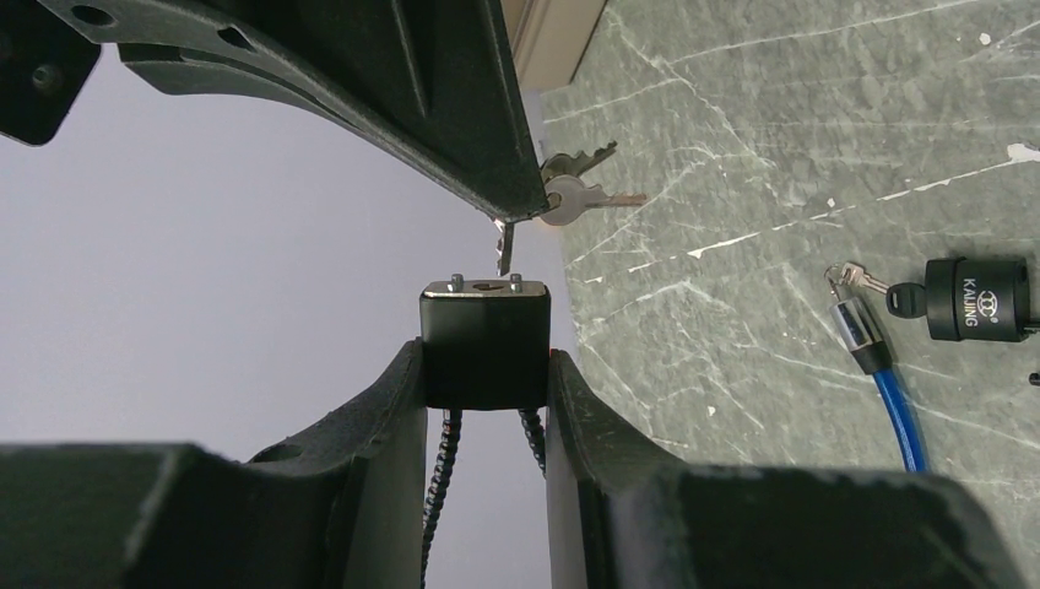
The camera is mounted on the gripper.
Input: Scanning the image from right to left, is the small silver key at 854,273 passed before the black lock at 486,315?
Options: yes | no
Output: yes
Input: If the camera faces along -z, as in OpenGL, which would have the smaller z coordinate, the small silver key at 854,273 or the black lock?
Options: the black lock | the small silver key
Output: the small silver key
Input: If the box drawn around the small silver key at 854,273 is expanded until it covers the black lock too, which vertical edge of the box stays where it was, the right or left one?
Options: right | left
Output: right
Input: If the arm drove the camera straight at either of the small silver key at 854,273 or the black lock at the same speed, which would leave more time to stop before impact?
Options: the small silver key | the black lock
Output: the small silver key
